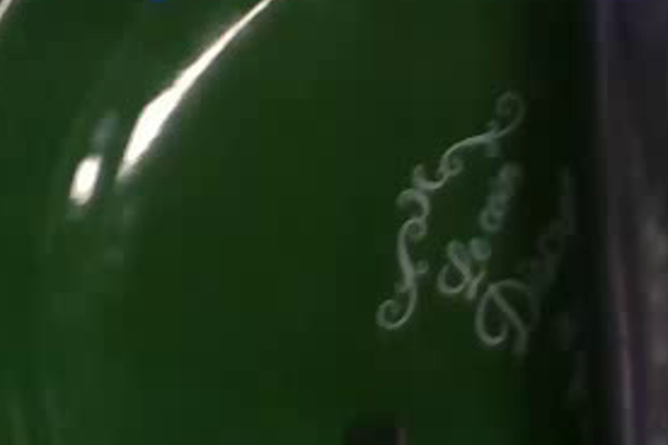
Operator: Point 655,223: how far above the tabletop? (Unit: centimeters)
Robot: 3.7
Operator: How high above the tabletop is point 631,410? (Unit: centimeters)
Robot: 3.7
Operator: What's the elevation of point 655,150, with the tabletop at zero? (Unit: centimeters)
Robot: 3.8
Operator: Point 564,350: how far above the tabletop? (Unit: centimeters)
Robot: 0.0
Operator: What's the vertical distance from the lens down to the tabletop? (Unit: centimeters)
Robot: 27.4
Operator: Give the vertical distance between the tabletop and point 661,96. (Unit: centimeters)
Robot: 3.8
